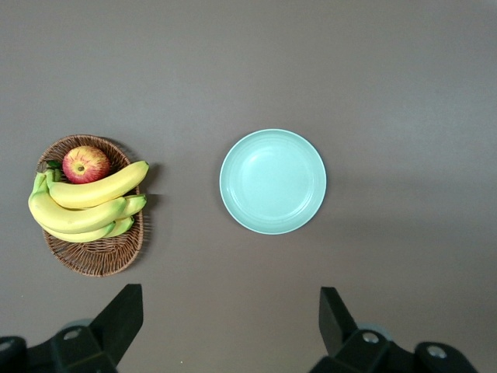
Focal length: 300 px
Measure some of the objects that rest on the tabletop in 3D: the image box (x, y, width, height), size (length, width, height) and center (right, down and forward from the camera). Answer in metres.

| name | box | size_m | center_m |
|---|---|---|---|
| turquoise plate | [220, 129, 106, 106] | [0.193, 0.193, 0.018] | [0.047, -0.008, 0.577] |

